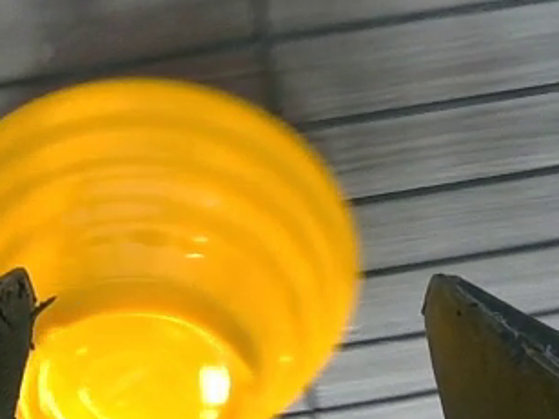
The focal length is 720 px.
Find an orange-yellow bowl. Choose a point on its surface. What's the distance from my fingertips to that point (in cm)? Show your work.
Where the fingertips would meet: at (236, 290), depth ≈ 14.9 cm
Orange-yellow bowl: at (184, 231), depth ≈ 16.1 cm
Ahead = object depth − fingertip depth = 16.1 − 14.9 = 1.2 cm
Right of the fingertips ≈ -1.2 cm
Down from the fingertips ≈ -1.2 cm
Straight-line distance = √(ahead² + right² + down²) = √(1.2² + (-1.2)² + (-1.2)²) = 2.1 cm
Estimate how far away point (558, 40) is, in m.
0.216
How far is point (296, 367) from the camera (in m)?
0.186
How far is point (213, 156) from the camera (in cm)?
16.8
